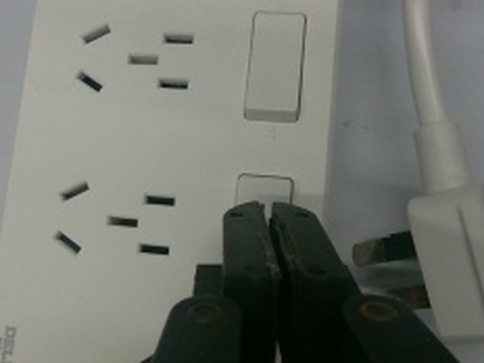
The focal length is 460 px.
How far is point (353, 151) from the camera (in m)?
0.138
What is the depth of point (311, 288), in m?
0.070
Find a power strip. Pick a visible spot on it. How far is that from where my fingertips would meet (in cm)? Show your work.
Where the fingertips would meet: at (262, 240), depth ≈ 11.2 cm
Power strip: at (176, 115), depth ≈ 11.9 cm
Forward = object depth − fingertip depth = 11.9 − 11.2 = 0.7 cm
Right of the fingertips ≈ -2.2 cm
Down from the fingertips ≈ -3.2 cm
Straight-line distance = √(forward² + right² + down²) = √(0.7² + (-2.2)² + (-3.2)²) = 3.9 cm
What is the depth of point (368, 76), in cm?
14.0
